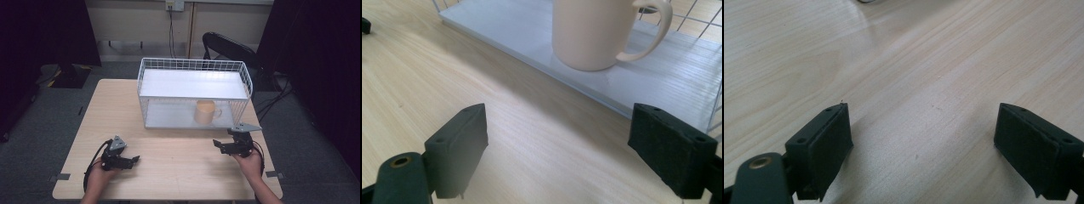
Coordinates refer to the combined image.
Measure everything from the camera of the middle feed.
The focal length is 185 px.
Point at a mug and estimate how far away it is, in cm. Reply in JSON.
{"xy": [593, 32], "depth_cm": 16.3}
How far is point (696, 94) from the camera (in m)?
0.180
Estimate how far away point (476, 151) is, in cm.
8.7
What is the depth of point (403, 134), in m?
0.190
